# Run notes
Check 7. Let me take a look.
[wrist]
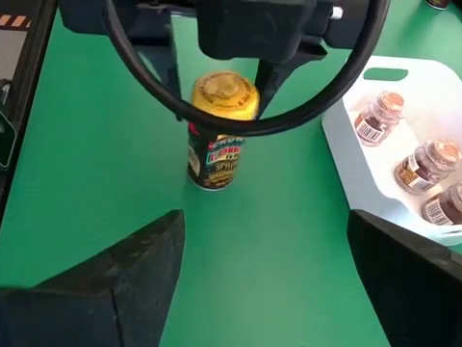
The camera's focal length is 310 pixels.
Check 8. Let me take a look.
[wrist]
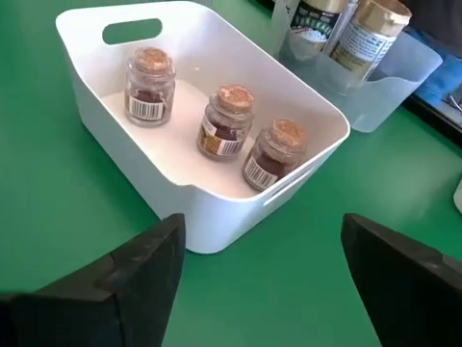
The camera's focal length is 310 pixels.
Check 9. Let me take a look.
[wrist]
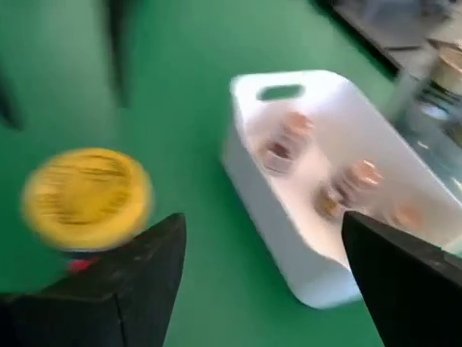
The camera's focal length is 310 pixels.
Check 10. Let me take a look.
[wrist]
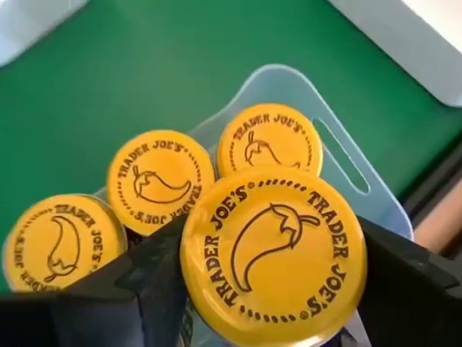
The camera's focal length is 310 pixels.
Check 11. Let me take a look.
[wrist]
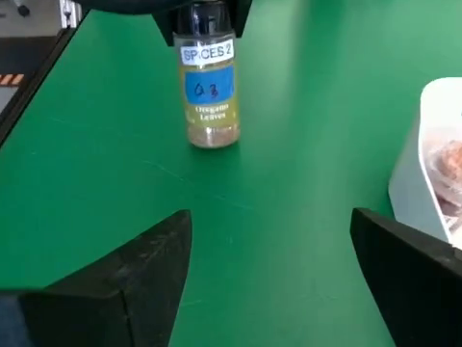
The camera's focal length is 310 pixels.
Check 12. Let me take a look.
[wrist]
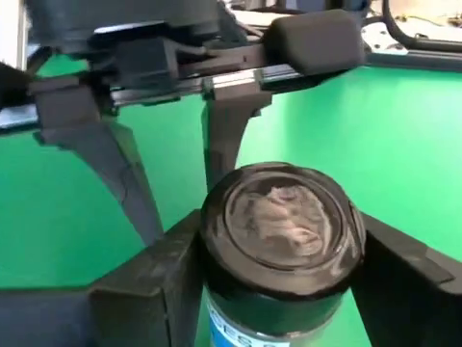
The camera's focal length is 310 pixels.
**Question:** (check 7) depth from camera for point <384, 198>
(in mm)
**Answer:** 261 millimetres

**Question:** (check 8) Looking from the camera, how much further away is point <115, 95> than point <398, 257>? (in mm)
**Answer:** 216 millimetres

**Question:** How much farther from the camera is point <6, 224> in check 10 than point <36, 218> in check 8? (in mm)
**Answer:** 38 millimetres

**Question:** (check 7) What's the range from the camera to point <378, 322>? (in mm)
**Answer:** 263 millimetres

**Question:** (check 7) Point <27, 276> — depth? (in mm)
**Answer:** 244 millimetres

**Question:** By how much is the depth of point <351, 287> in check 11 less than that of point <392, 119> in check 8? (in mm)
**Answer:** 225 millimetres

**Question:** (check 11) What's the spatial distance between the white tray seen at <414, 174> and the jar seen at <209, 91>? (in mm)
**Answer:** 142 millimetres

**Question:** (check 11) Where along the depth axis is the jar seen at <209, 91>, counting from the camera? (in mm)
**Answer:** 222 millimetres

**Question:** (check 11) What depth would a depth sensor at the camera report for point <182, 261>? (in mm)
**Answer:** 94 millimetres

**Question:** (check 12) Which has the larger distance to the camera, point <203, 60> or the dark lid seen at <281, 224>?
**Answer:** point <203, 60>

